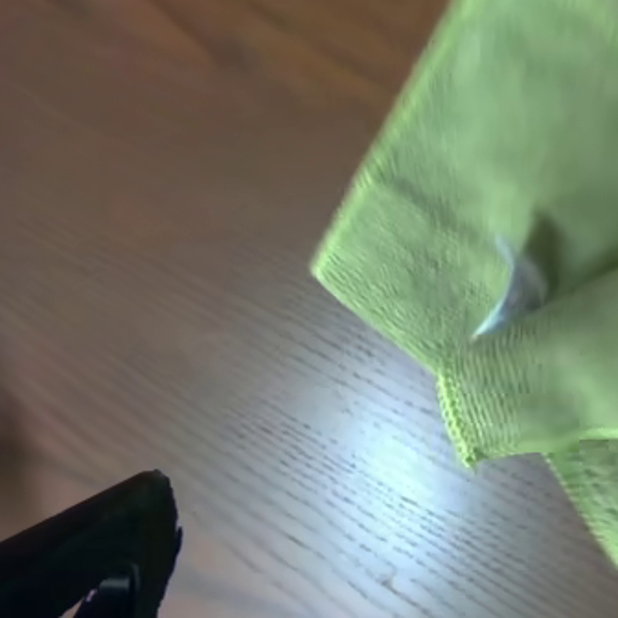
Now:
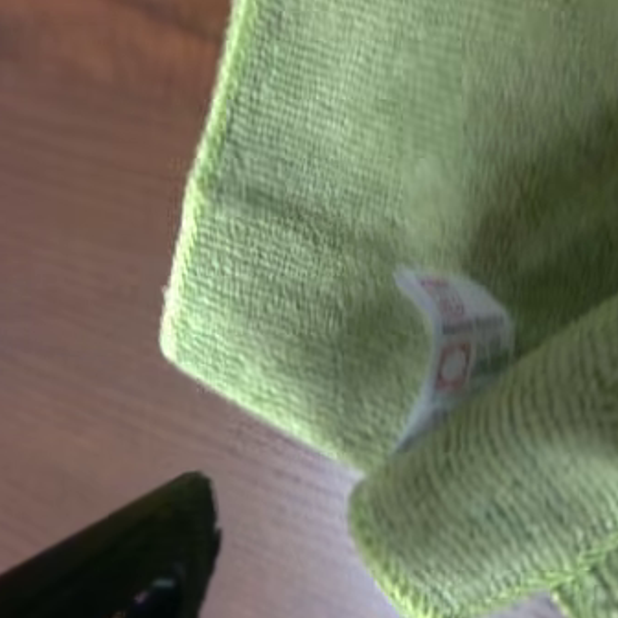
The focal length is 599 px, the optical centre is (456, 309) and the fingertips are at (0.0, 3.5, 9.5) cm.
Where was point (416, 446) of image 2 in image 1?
[489, 334]
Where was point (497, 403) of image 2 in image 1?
[542, 319]
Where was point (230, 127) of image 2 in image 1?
[392, 143]
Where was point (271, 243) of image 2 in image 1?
[406, 216]
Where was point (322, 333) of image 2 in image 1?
[424, 276]
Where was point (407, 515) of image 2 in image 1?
[476, 371]
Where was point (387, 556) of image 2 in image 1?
[455, 396]
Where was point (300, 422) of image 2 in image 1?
[397, 330]
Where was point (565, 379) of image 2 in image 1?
[581, 315]
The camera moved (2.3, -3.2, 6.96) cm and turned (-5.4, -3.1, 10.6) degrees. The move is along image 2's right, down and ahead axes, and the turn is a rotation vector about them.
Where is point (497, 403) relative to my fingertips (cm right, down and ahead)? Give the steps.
Match in image 1: (542, 319)
Lens distortion: small
Without the rotation = (542, 319) rotated by (5.4, 3.1, -10.6) degrees = (571, 243)
Shift in y = 243 − 403 = -160 px
Pixels from centre = 243 − 309 = -66 px
Depth = (focal length × move down − pixels from centre × move ahead) ÷ shift = (599 × (-3.2) − (-66) × 6.96) ÷ (-160) = (-1916.8 − (-459.36)) ÷ (-160) = -1457.44 ÷ (-160) = 9.1 cm
Right of the camera = (x − centre x) × depth ÷ focal length = (497 − 456) × 9.1 ÷ 599 = 0.6 cm
Down from the camera = (y − centre y) × depth ÷ focal length = (403 − 309) × 9.1 ÷ 599 = 1.4 cm
From the fingertips = (right, down, depth) − fingertips = (0.6, 1.4, 9.1) − (0.0, 3.5, 9.5) = (0.6, -2.1, -0.4) cm
If I closed now, would that point be between the fingertips? no
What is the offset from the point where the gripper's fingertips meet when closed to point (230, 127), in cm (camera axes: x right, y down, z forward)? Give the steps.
Match in image 1: (392, 143)
Lens distortion: small
Without the rotation = (392, 143) rotated by (5.4, 3.1, -10.6) degrees = (388, 94)
Shift in x = 388 − 230 = 158 px
Pixels from centre = 388 − 456 = -68 px
Depth = (focal length × move right − pixels from centre × move ahead) ÷ shift = (599 × 2.3 − (-68) × 6.96) ÷ 158 = (1377.7 − (-473.28)) ÷ 158 = 1850.98 ÷ 158 = 11.7 cm
Right of the camera = (x − centre x) × depth ÷ focal length = (230 − 456) × 11.7 ÷ 599 = -4.4 cm
Down from the camera = (y − centre y) × depth ÷ focal length = (127 − 309) × 11.7 ÷ 599 = -3.6 cm
From the fingertips = (right, down, depth) − fingertips = (-4.4, -3.6, 11.7) − (0.0, 3.5, 9.5) = (-4.4, -7.1, 2.2) cm
If I closed now, would that point be between the fingertips? no
